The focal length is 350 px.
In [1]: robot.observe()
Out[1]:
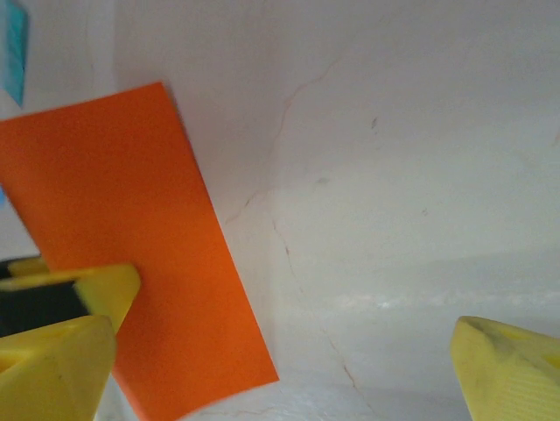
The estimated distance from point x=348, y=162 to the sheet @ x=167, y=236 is 0.120 m.
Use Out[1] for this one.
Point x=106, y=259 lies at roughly 0.198 m from the camera.
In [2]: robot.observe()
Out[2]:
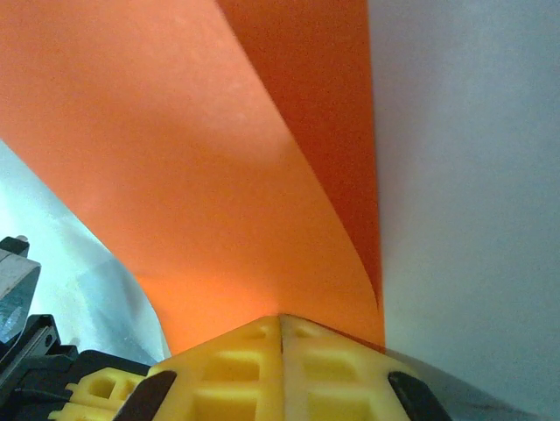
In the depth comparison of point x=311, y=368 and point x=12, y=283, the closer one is point x=311, y=368.
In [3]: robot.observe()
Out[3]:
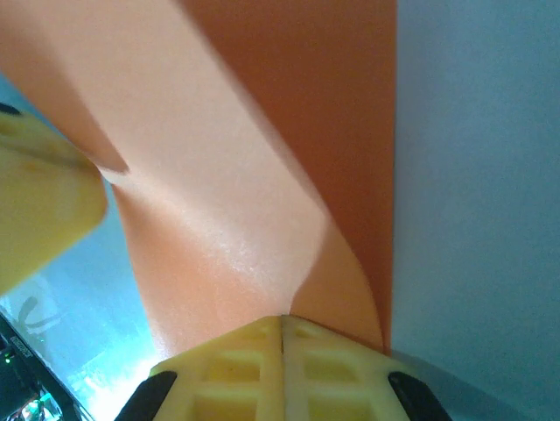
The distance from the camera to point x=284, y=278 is 0.088 m.
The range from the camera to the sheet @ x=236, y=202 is 0.089 m.
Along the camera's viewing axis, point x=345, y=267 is 0.075 m out.
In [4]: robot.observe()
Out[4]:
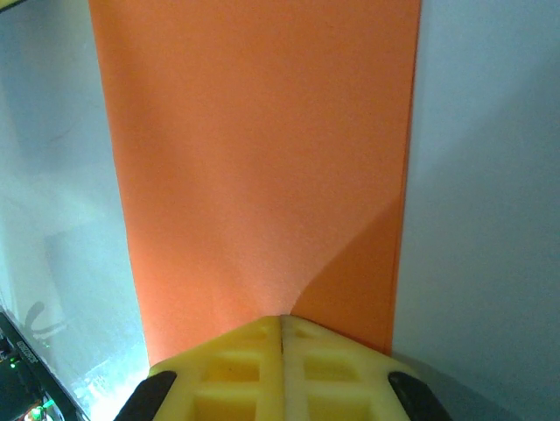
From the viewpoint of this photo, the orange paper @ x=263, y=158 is 0.081 m away.
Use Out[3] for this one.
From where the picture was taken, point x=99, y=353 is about 0.215 m away.
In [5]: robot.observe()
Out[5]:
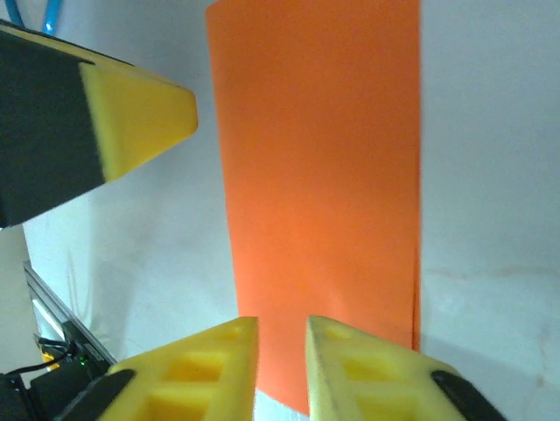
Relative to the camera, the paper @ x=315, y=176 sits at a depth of 0.144 m.
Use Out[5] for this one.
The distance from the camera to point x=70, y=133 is 0.100 m.
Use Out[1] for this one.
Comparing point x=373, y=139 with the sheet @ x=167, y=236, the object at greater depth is the sheet @ x=167, y=236.
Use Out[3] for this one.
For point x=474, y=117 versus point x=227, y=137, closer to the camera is point x=474, y=117.
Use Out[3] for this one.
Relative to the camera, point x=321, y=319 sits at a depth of 0.085 m.
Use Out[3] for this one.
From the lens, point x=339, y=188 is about 0.069 m away.
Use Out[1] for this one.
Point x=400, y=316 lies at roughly 0.159 m from the camera.
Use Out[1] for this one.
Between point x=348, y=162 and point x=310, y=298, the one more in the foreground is point x=348, y=162.
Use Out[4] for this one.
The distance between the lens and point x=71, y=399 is 0.316 m.
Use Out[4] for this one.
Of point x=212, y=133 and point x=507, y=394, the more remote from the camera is point x=212, y=133.
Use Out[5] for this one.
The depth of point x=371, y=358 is 0.071 m.
